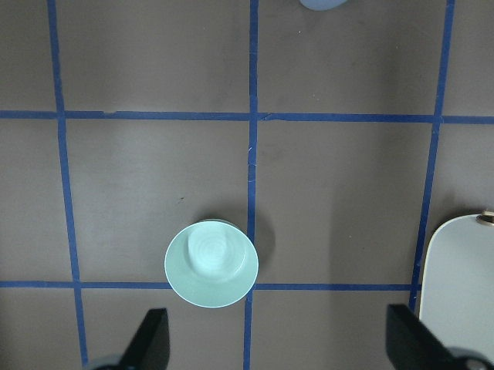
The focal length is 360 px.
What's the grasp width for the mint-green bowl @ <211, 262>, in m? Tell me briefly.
Around 0.118 m across.

